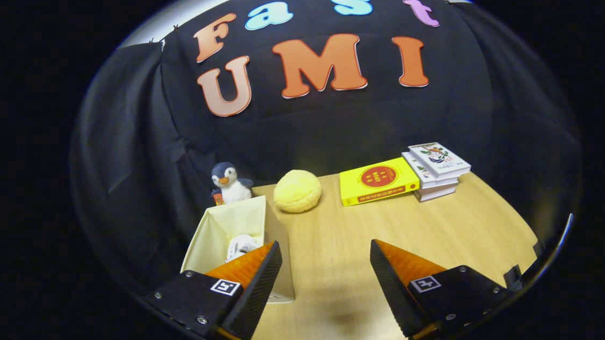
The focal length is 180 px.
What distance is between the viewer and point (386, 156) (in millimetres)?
787

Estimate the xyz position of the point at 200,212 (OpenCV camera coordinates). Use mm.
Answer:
(-647, 296, 947)

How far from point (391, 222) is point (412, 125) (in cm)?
54.6

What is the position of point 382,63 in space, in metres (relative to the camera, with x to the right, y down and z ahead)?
(0.319, -0.522, 0.563)

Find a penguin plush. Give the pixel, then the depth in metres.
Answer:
(229, 182), 0.640 metres

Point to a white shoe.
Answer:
[241, 246]

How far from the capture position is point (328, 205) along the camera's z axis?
59.7 cm

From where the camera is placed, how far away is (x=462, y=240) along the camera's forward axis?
0.286 metres

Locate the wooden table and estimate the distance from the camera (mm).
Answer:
[404, 230], 405 mm

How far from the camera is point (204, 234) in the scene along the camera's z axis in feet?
1.214

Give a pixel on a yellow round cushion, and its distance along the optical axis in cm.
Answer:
(297, 190), 55.8 cm

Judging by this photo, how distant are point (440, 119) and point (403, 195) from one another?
1.687 ft

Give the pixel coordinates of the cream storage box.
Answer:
[226,230]

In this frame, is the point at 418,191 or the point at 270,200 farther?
the point at 270,200

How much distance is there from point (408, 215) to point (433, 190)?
0.134 m

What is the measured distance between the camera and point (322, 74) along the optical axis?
63.5 cm

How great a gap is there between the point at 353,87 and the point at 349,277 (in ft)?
2.512

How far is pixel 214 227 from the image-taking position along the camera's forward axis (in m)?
0.425

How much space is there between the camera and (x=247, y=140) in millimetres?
868

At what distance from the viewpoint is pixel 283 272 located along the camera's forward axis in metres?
0.326

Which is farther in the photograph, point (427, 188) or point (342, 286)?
point (427, 188)

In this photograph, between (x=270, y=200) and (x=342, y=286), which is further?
(x=270, y=200)

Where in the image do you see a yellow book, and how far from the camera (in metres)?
(377, 182), 0.556 metres
